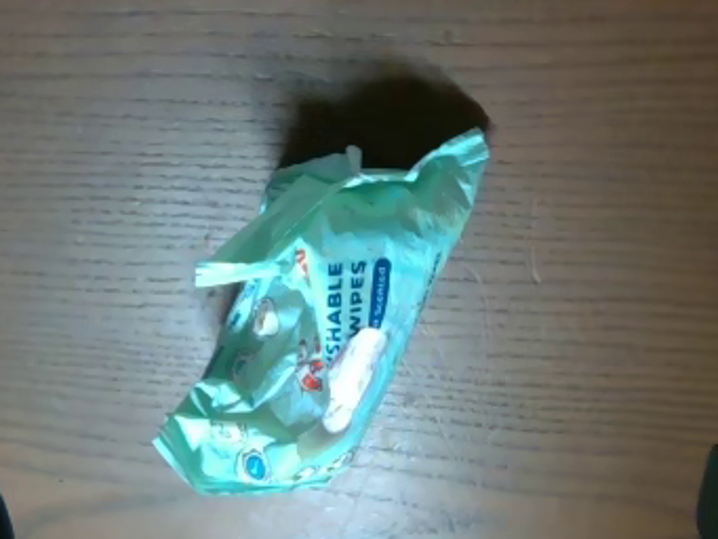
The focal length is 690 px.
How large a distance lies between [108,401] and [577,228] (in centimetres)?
16.4

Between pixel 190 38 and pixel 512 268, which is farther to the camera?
pixel 512 268

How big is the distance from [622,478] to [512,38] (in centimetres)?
15.4

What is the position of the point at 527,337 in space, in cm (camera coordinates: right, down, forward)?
(5.2, 2.1, 21.4)

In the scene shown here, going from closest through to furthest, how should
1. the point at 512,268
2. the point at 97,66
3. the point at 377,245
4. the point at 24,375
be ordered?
1. the point at 377,245
2. the point at 97,66
3. the point at 512,268
4. the point at 24,375

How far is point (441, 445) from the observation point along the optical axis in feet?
0.771

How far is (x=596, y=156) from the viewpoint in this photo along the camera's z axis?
186 millimetres

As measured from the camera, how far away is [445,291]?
208 millimetres

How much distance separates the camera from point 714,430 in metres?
0.226

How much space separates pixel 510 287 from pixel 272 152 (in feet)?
0.264

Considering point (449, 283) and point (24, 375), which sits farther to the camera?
point (24, 375)

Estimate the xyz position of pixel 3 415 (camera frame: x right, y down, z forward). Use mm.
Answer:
(-128, 53, 240)

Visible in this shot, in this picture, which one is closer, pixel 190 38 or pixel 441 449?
pixel 190 38

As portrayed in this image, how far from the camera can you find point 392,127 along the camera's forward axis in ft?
0.608

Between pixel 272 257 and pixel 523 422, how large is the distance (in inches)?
4.59

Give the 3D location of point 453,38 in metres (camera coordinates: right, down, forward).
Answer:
(0.024, -0.058, 0.174)

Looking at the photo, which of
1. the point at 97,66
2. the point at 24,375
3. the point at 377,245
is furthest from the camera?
the point at 24,375

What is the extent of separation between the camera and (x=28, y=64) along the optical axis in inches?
7.17

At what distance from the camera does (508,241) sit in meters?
0.199

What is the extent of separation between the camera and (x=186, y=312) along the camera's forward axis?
0.709 feet

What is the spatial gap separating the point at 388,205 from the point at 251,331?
0.061m

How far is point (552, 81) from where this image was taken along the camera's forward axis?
17.8 centimetres

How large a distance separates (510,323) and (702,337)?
2.27 inches
